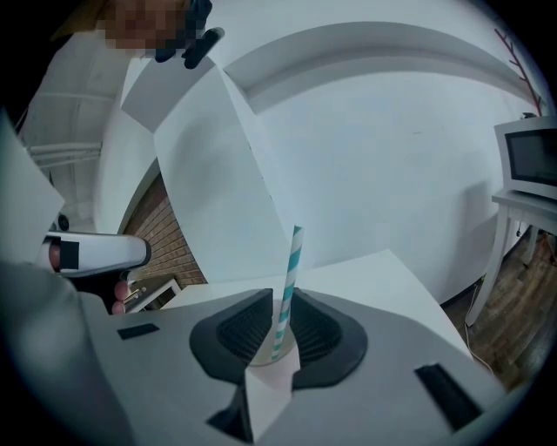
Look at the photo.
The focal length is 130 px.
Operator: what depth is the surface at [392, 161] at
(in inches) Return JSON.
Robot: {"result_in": 14.3}
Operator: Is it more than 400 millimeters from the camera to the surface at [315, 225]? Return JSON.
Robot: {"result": true}
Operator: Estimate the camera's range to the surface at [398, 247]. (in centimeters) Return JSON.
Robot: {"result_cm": 42.4}
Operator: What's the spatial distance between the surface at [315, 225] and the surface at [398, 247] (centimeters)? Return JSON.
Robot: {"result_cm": 36.2}
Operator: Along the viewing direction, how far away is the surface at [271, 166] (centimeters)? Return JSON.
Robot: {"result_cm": 40.4}
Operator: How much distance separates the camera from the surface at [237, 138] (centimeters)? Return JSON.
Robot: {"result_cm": 30.4}
